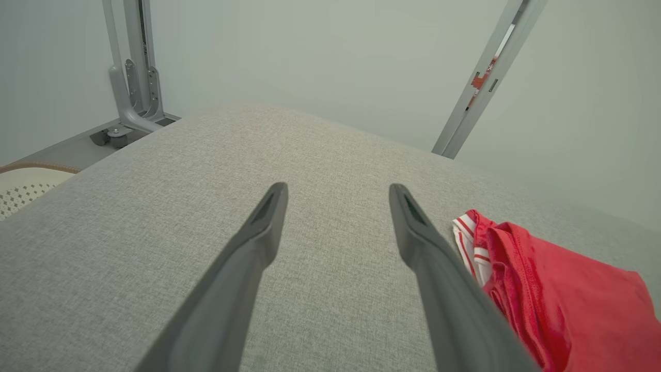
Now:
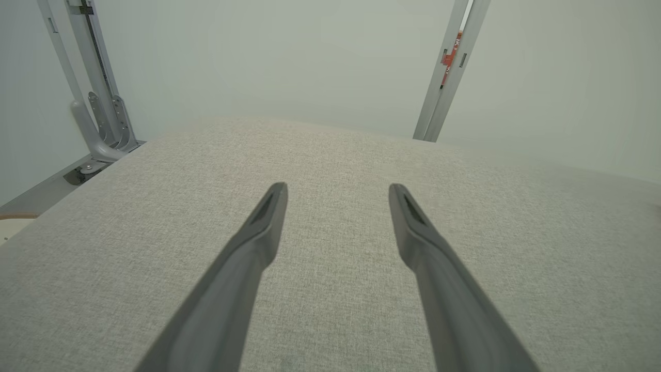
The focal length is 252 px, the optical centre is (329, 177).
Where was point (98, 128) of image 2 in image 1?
[129, 95]
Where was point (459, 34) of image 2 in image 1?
[494, 60]
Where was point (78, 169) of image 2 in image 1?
[105, 131]
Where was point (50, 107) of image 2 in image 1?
[90, 68]
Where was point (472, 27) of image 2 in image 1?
[507, 55]
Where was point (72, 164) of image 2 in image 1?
[99, 125]
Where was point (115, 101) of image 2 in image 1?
[151, 72]
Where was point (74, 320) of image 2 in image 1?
[122, 268]
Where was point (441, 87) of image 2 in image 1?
[467, 108]
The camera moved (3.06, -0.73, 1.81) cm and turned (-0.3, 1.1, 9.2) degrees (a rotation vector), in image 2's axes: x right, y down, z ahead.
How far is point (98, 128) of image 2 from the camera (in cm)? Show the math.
Match in image 1: (129, 95)
Lens distortion: too large to triangulate
Depth by eye ~ 80.9 cm
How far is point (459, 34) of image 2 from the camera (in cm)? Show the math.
Match in image 1: (494, 60)
Lens distortion: small
With the camera's turn undone = (494, 60) rotated by (0.3, -1.1, -9.2) degrees = (467, 35)
Disparity in x = 467 - 459 = 8 px, too small to triangulate
Depth by eye ~ 62.6 cm
